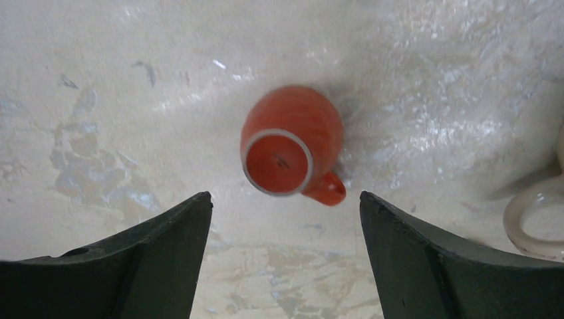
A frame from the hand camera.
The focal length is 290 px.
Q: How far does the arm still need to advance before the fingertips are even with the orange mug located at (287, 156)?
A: 0.8 inches
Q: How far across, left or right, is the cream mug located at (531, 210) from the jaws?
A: right 6.0 inches
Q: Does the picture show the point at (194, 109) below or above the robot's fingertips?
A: above
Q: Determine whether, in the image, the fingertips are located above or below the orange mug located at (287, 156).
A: below
